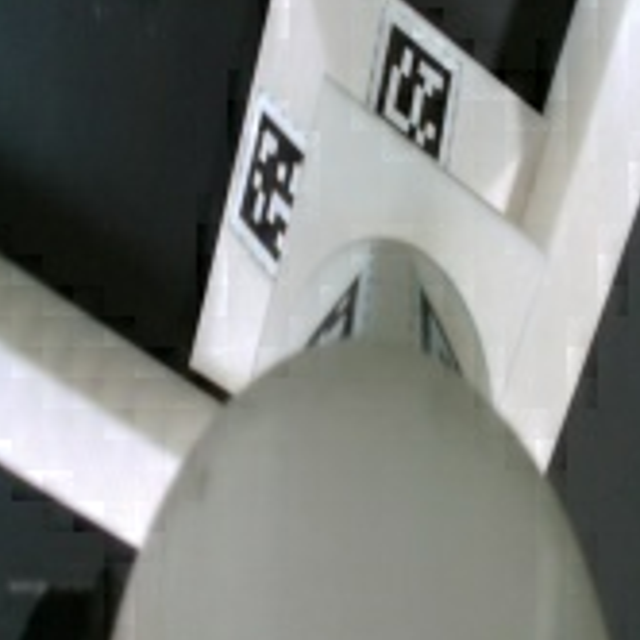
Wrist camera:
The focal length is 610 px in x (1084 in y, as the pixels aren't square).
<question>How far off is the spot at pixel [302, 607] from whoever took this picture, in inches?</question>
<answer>2.5 in.</answer>
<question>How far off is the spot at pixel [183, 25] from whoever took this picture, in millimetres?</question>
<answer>188 mm.</answer>
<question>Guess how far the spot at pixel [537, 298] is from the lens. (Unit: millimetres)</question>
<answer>175 mm.</answer>
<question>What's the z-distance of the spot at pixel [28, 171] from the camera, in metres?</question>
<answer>0.195 m.</answer>
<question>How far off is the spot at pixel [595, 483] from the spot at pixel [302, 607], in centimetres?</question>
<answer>18.7 cm.</answer>
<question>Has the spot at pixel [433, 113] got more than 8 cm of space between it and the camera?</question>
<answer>Yes.</answer>
